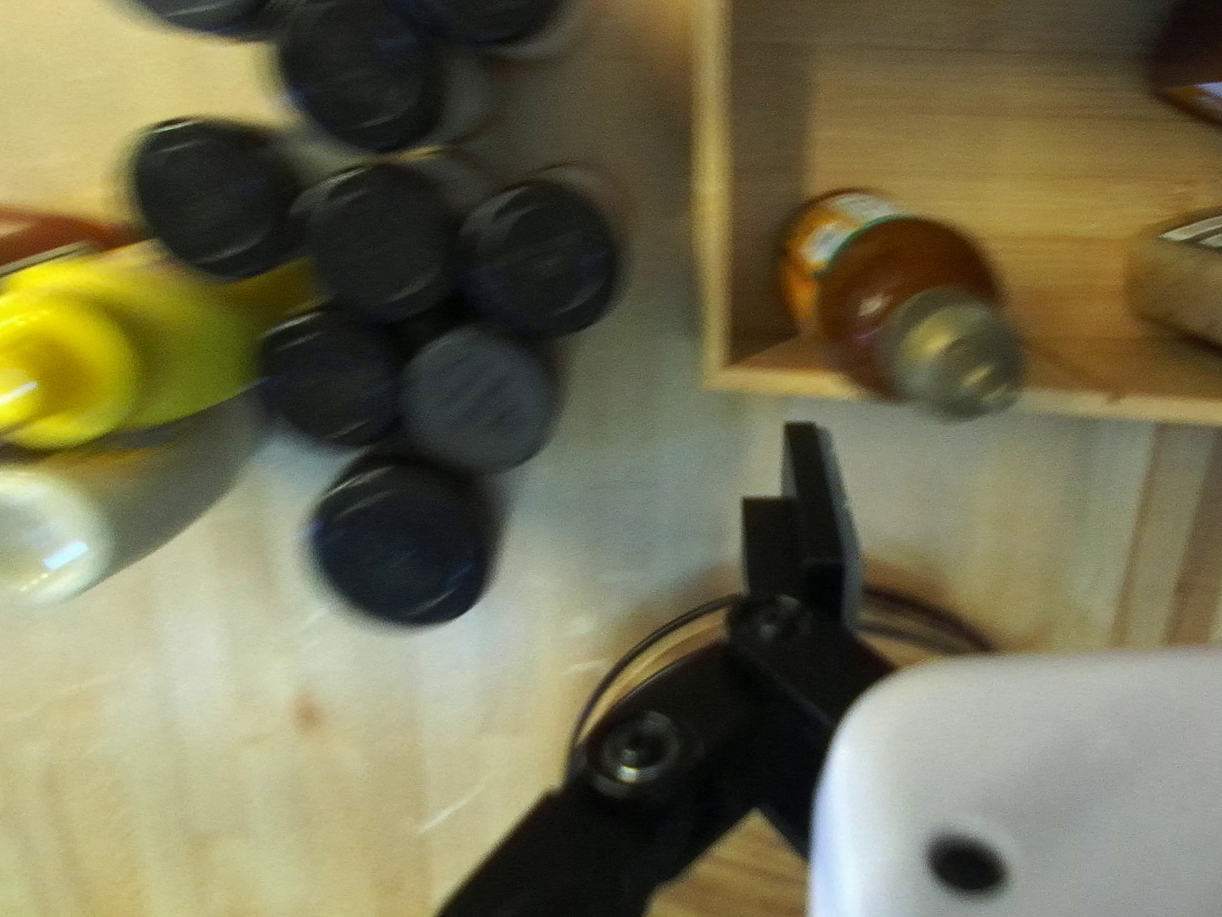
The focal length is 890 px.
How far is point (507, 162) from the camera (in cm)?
34.5
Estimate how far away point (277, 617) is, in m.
0.408
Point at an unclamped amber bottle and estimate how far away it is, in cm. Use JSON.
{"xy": [892, 291], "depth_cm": 23.9}
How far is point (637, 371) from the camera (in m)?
0.379
